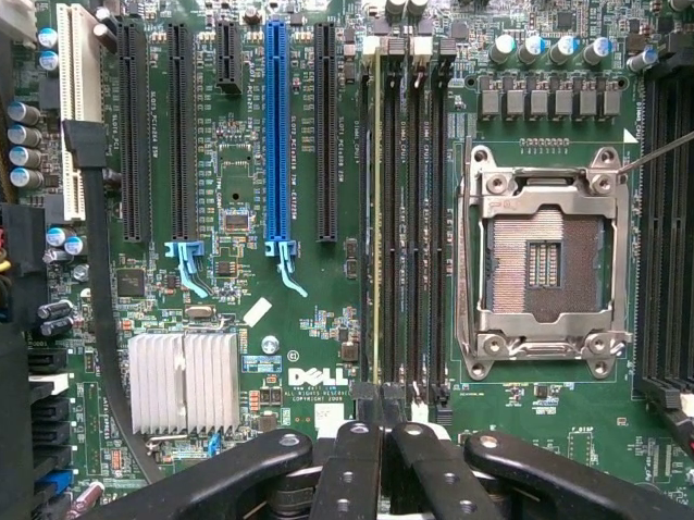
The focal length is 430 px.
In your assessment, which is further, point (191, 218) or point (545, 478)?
point (191, 218)

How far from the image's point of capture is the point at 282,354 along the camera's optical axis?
7.51 inches

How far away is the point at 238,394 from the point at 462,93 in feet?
0.541

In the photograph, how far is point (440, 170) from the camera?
0.186 metres

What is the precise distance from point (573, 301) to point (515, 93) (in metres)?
0.094

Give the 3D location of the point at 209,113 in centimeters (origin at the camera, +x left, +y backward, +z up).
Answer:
(6.0, -18.6, 6.4)

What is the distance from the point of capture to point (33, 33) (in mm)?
181

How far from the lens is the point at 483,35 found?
18.6 centimetres

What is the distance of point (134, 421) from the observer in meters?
0.180

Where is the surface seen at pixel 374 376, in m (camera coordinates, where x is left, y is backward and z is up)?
(-0.012, -0.183, -0.050)

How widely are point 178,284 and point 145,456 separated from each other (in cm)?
7.7

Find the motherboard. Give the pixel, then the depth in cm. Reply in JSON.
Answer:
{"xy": [324, 217], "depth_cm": 18.5}

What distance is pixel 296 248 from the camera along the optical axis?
7.36 inches

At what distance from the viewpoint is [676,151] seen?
185 millimetres

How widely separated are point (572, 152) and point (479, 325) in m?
0.087

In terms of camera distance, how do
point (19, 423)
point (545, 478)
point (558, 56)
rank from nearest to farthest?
point (545, 478), point (19, 423), point (558, 56)

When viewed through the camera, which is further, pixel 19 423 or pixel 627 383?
pixel 627 383

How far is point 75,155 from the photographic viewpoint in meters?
0.163
